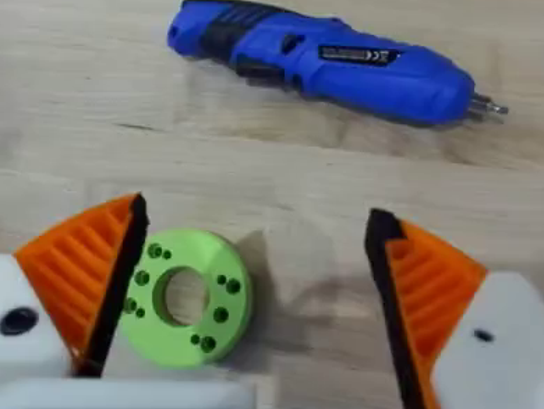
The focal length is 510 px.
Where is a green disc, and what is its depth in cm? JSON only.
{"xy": [179, 345], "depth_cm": 31.6}
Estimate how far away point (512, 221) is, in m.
0.317
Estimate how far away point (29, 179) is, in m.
0.380
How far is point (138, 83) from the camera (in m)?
0.383
